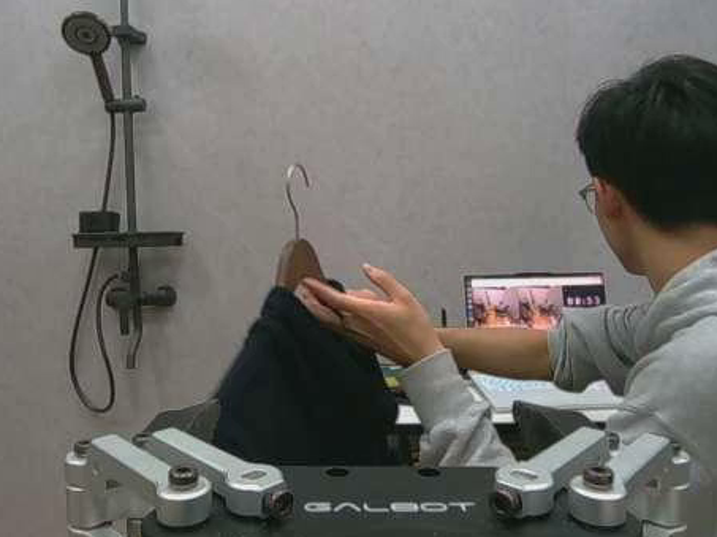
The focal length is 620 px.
- Could you estimate how far pixel (258, 133) is from the camera in m?
= 1.73
- Estimate the distance from the camera to pixel (309, 198). In m, please.
= 1.73
- Checking: how far is pixel (105, 200) from my camera right now in m?
= 1.74
- Guess how far pixel (692, 7) is from the lens. In m, please.
= 1.66
- At what distance from the camera does pixel (394, 325) appear in m?
= 0.73
- Would you say pixel (315, 154) sits under 3 m away from the camera?
= Yes.
